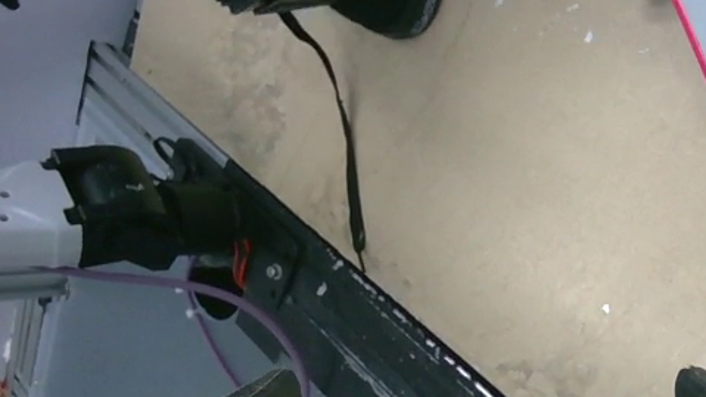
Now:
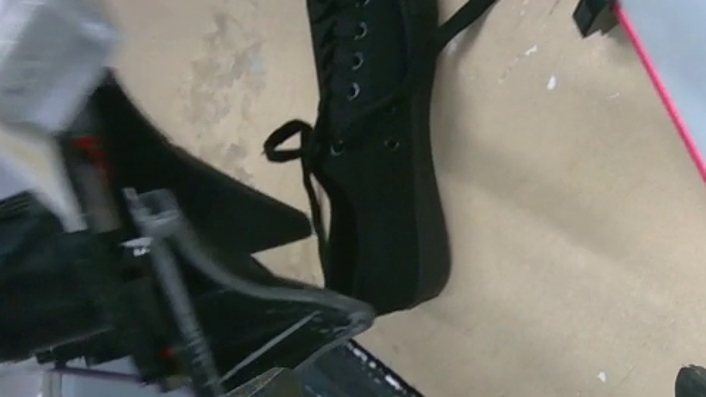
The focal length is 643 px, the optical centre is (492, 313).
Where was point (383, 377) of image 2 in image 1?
[391, 310]
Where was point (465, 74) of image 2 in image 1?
[508, 27]
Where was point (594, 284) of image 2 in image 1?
[608, 220]
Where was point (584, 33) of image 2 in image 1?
out of view
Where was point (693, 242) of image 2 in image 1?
[703, 183]
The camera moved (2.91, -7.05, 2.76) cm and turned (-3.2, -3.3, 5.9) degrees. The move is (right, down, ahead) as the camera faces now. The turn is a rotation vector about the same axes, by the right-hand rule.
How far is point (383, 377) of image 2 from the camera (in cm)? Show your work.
Match in image 1: (391, 310)
Lens distortion: small
Without the rotation = (391, 310) rotated by (3.2, 3.3, -5.9) degrees = (427, 283)
Parallax in y = 283 - 377 = -94 px
Pixels from centre = 283 - 313 = -30 px
Depth = (focal length * move down - pixels from centre * move ahead) / parallax = (643 * (-7.05) - (-30) * 2.76) / (-94) = (-4533.15 - (-82.8)) / (-94) = -4450.35 / (-94) = 47.3 cm
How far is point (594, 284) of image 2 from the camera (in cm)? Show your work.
Match in image 1: (608, 220)
Lens distortion: small
Without the rotation = (608, 220) rotated by (3.2, 3.3, -5.9) degrees = (636, 168)
Parallax in y = 168 - 284 = -116 px
Pixels from centre = 168 - 313 = -145 px
Depth = (focal length * move down - pixels from centre * move ahead) / parallax = (643 * (-7.05) - (-145) * 2.76) / (-116) = (-4533.15 - (-400.2)) / (-116) = -4132.95 / (-116) = 35.6 cm
